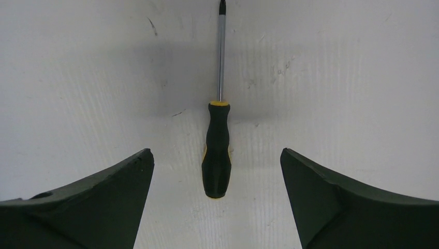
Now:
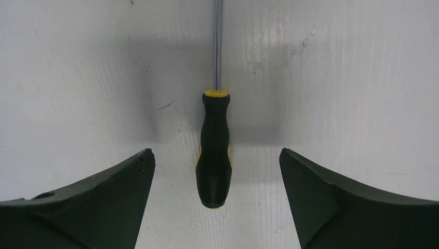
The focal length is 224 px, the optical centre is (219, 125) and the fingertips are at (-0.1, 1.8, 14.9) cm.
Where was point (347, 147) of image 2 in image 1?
[325, 148]
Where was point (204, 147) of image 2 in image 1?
[209, 146]
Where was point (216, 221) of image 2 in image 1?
[217, 214]
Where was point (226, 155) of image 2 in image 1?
[227, 154]
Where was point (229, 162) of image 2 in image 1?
[229, 160]
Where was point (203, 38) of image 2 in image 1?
[209, 61]
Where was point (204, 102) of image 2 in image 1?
[209, 110]
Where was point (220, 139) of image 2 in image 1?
[222, 140]
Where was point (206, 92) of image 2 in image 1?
[211, 102]
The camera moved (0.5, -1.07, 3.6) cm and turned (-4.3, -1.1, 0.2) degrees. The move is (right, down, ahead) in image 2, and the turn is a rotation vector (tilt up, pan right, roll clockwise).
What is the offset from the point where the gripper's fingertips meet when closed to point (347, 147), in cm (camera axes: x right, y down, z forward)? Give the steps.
In image 1: (325, 148)
Lens distortion: small
With the camera's turn undone = (325, 148) rotated by (4.3, 1.1, -0.2) degrees = (330, 131)
Disparity in x = 330 - 347 = -17 px
Pixels from centre = 330 - 219 = 111 px
Depth = (focal length * move right - pixels from centre * move ahead) / disparity = (224 * 0.5 - 111 * 3.6) / (-17) = (112 - 399.6) / (-17) = -287.6 / (-17) = 16.9 cm
Right of the camera = (x - centre x) * depth / focal length = (347 - 219) * 16.9 / 224 = 9.7 cm
Down from the camera = (y - centre y) * depth / focal length = (147 - 125) * 16.9 / 224 = 1.7 cm
Offset = (right, down, depth) - fingertips = (9.7, 1.7, 16.9) - (-0.1, 1.8, 14.9) = (9.8, -0.1, 2.0) cm
Between the fingers? no
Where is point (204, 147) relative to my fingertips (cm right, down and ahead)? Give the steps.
In image 1: (209, 146)
Lens distortion: small
With the camera's turn undone = (209, 146) rotated by (4.3, 1.1, -0.2) degrees = (213, 129)
Disparity in y = 129 - 147 = -18 px
Pixels from centre = 129 - 125 = 4 px
Depth = (focal length * move down - pixels from centre * move ahead) / disparity = (224 * (-1.07) - 4 * 3.6) / (-18) = (-239.68 - 14.4) / (-18) = -254.08 / (-18) = 14.1 cm
Right of the camera = (x - centre x) * depth / focal length = (204 - 219) * 14.1 / 224 = -0.9 cm
Down from the camera = (y - centre y) * depth / focal length = (147 - 125) * 14.1 / 224 = 1.4 cm
Offset = (right, down, depth) - fingertips = (-0.9, 1.4, 14.1) - (-0.1, 1.8, 14.9) = (-0.8, -0.4, -0.8) cm
Between the fingers? yes
